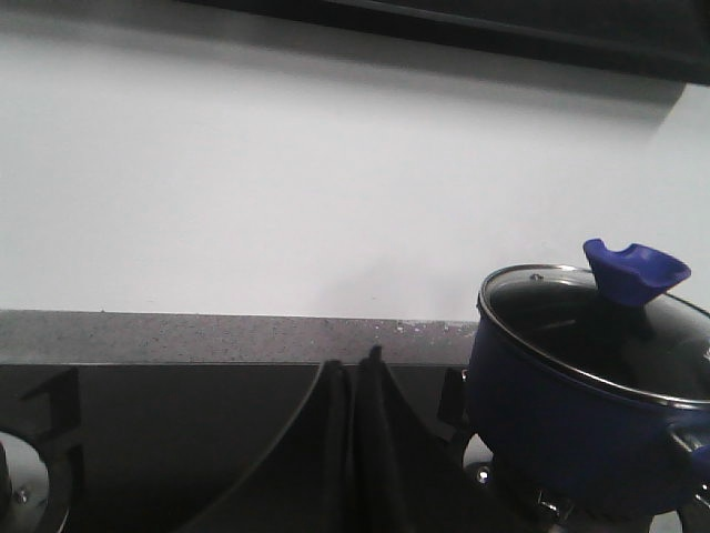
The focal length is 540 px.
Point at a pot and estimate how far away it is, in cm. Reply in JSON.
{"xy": [588, 382], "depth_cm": 28.7}
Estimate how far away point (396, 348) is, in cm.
57.9
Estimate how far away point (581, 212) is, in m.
0.623
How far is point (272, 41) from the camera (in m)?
0.496
